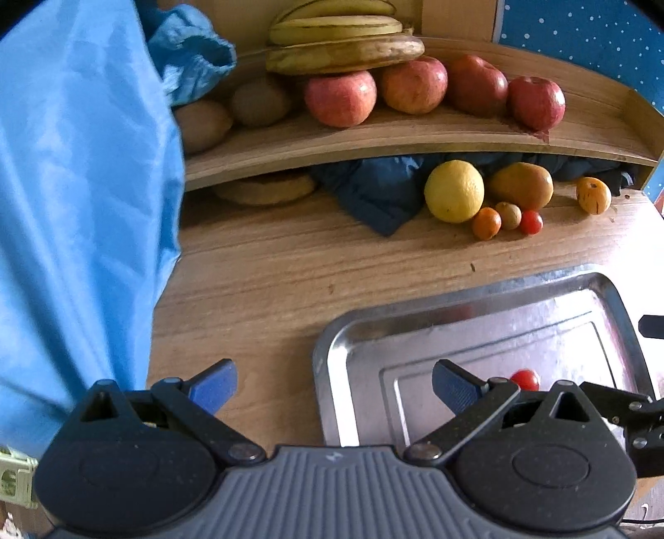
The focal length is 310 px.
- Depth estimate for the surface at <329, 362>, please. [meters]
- 0.199 m
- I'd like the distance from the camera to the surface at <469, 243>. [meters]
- 0.254 m
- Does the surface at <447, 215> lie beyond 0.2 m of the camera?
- Yes
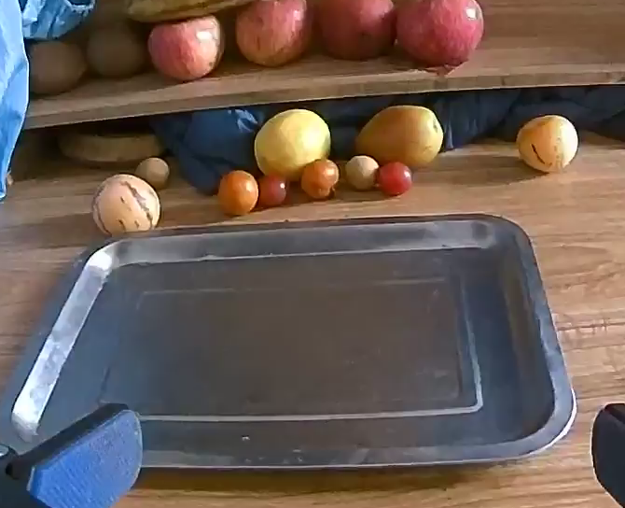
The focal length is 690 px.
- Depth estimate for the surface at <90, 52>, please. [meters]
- 0.577 m
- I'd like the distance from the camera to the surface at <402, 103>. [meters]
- 0.536 m
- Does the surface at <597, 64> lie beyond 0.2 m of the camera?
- Yes
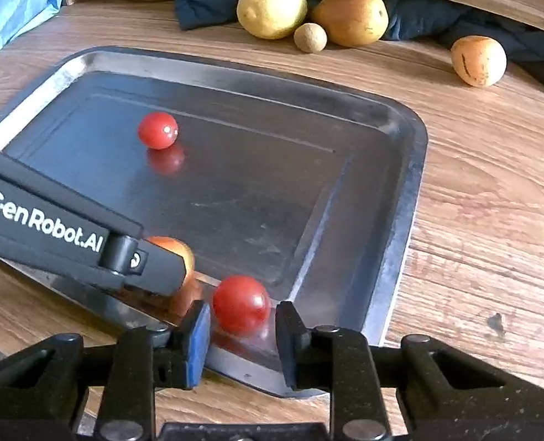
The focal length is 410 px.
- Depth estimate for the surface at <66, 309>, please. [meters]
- 0.182 m
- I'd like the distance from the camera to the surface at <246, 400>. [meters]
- 0.159 m
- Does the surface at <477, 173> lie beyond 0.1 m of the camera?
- Yes
